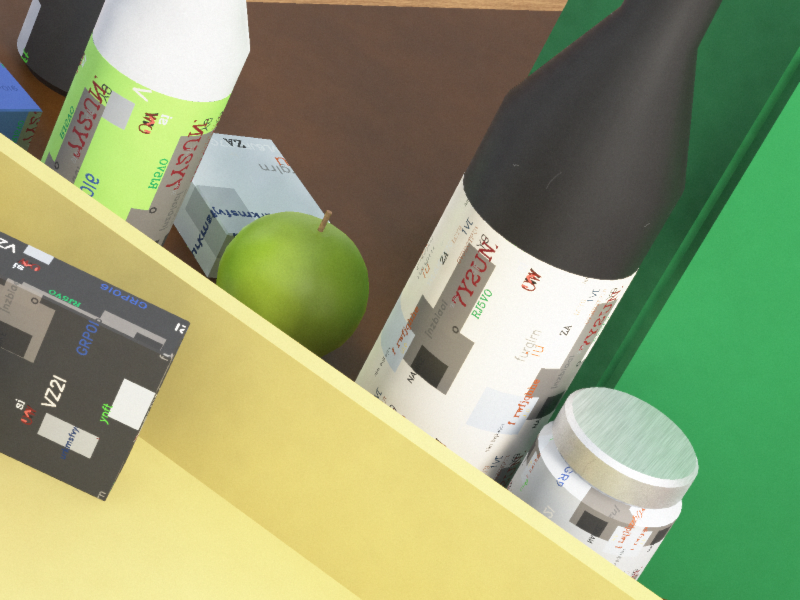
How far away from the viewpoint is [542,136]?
2.392 ft

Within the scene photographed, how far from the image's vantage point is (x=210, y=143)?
0.980m

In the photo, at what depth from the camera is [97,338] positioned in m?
0.729

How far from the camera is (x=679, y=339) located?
80.2cm

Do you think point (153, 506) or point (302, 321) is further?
point (302, 321)

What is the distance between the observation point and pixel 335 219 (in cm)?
102.9

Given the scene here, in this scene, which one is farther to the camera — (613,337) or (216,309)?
(613,337)

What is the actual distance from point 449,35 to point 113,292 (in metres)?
0.593

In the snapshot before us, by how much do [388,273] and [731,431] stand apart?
0.779 ft

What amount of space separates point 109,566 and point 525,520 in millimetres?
152

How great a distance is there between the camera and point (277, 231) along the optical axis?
87.1 centimetres

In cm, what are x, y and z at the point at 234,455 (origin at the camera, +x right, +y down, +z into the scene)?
(-6.4, 6.1, 78.6)

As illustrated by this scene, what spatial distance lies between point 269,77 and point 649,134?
0.443m

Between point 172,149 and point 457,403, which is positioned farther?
point 172,149

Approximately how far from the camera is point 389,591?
773mm

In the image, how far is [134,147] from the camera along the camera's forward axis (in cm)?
82.4

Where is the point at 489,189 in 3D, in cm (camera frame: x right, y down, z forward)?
(3.3, -4.1, 74.7)
